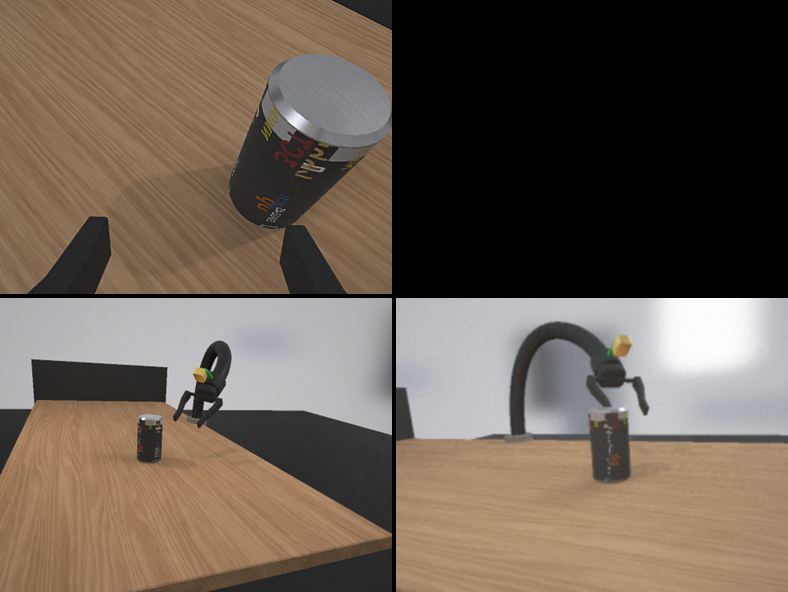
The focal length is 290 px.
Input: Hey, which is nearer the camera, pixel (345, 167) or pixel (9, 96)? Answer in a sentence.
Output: That would be pixel (345, 167).
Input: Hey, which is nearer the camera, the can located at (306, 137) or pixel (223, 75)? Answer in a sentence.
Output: That would be the can located at (306, 137).
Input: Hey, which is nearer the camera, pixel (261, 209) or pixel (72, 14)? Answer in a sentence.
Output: That would be pixel (261, 209).
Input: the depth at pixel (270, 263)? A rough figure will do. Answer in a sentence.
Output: It's about 218mm away.
